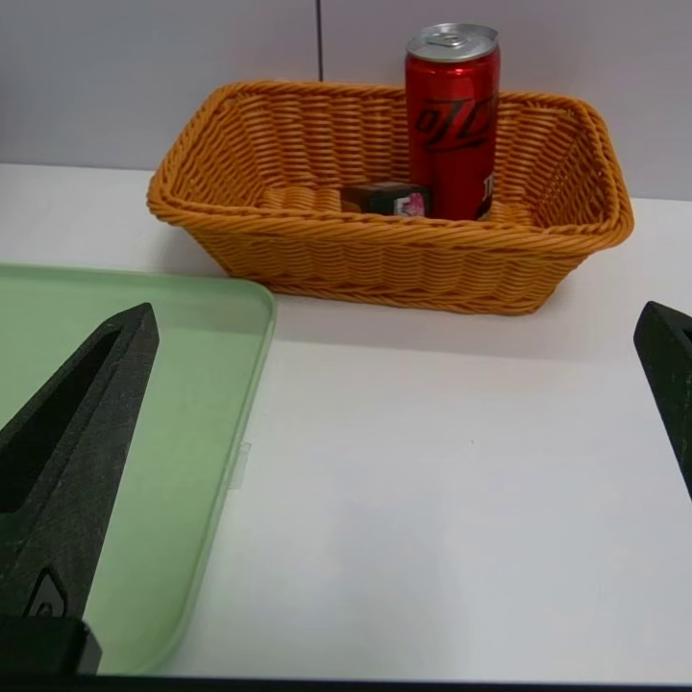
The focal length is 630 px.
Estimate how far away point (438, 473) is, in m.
0.339
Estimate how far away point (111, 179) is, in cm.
57.4
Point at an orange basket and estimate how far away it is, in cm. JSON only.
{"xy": [282, 140], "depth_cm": 51.3}
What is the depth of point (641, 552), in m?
0.304
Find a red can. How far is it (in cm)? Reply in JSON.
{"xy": [453, 61], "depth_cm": 34.7}
